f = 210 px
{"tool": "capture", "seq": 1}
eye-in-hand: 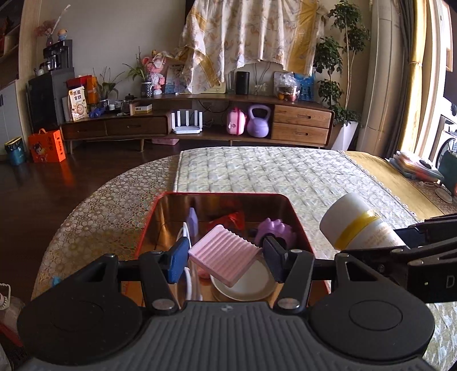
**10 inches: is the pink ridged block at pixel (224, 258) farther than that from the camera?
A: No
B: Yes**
A

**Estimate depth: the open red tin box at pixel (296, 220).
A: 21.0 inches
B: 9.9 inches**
B

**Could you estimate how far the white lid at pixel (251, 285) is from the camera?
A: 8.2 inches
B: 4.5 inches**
A

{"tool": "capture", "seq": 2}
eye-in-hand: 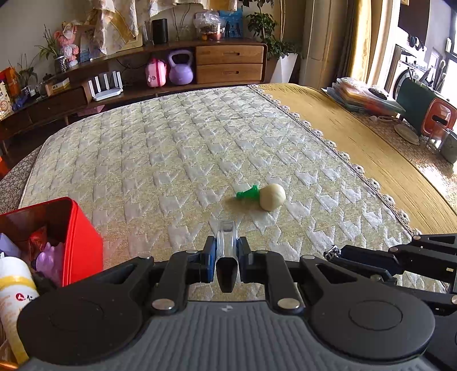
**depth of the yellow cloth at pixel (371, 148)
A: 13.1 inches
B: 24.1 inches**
A

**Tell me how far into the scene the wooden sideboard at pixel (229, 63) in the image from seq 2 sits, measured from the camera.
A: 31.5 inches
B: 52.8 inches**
B

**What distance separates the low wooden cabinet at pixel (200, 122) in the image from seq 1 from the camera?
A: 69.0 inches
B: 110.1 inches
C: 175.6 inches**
A

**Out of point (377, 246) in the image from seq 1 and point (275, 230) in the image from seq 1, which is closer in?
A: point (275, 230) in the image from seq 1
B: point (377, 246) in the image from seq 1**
B

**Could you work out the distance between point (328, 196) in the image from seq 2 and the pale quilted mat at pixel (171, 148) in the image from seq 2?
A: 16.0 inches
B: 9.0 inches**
B

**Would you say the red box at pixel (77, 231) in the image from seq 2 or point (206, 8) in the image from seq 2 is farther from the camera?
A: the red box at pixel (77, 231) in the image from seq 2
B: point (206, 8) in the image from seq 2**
B

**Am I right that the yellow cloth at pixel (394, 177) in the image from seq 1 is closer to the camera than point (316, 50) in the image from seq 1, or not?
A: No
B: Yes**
B

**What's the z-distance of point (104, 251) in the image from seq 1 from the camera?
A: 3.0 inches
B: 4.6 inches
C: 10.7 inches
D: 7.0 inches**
C

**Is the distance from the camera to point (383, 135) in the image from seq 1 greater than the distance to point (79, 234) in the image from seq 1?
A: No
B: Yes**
B

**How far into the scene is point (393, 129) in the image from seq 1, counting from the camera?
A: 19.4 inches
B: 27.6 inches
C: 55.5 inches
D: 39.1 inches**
C

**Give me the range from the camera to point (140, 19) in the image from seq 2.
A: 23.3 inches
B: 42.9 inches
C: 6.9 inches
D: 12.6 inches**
B

